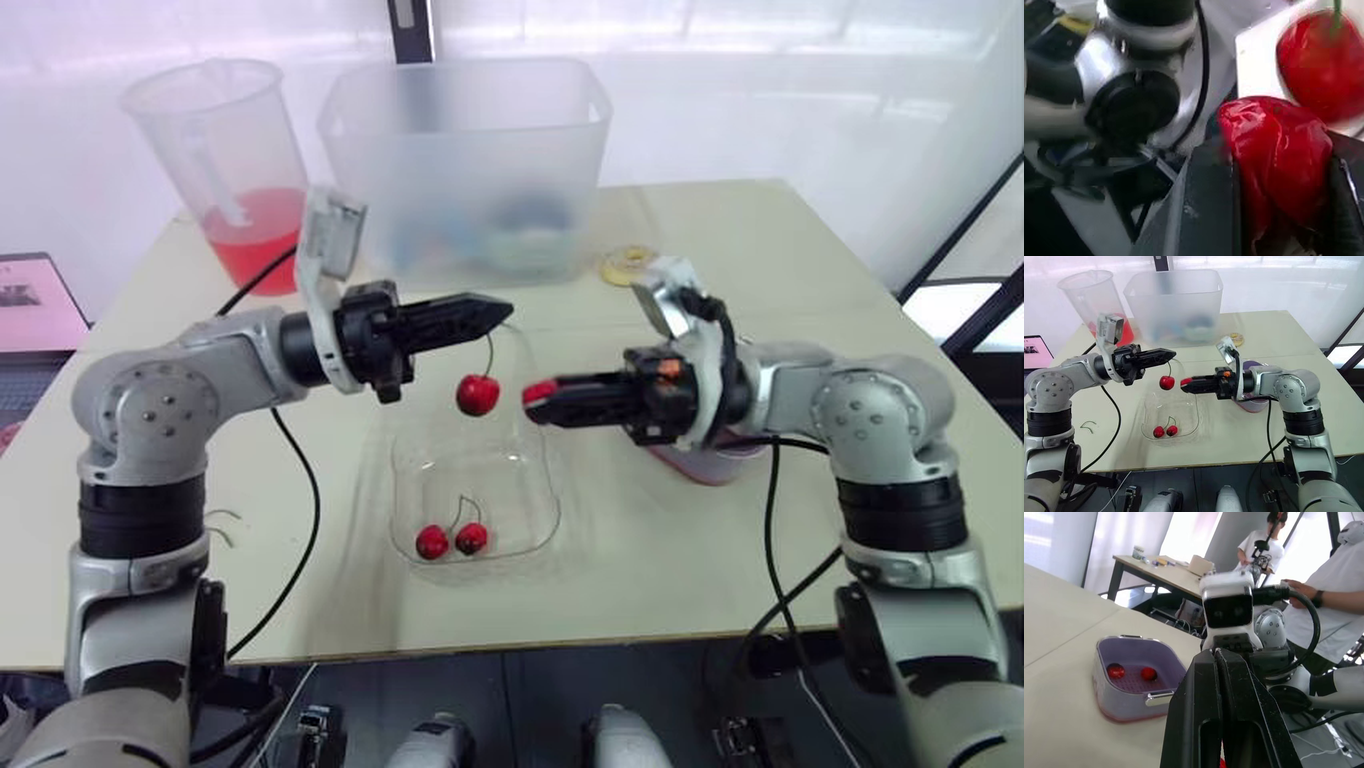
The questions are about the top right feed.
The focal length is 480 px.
**Question:** Need depth of the spot at (x=1099, y=36) from the camera. (Unit: centimeters) A rough figure will do. Leave out the unit.
**Answer:** 33

**Question:** For this image, is the spot at (x=1137, y=139) less than 10 cm away from the camera? (Y/N)
**Answer:** N

**Question:** Report the depth value at the spot at (x=1190, y=233). (Unit: centimeters) A rough figure will do. Leave out the unit.
**Answer:** 6

**Question:** What's the depth of the spot at (x=1254, y=140) in this frame, in centimeters? A rough figure will do. Leave out the unit.
**Answer:** 8

**Question:** Determine the distance from the spot at (x=1137, y=139) to the spot at (x=1254, y=140). (Unit: centimeters) A rough figure will do. Leave out the unit.
**Answer:** 27

**Question:** How far is the spot at (x=1190, y=233) to the spot at (x=1362, y=226), in centimeters? A rough figure will do. Leave out the unit.
**Answer:** 2

**Question:** Depth-wise, how much farther is the spot at (x=1121, y=111) than the spot at (x=1362, y=226), in centimeters? A rough figure will do. Leave out the unit.
**Answer:** 26

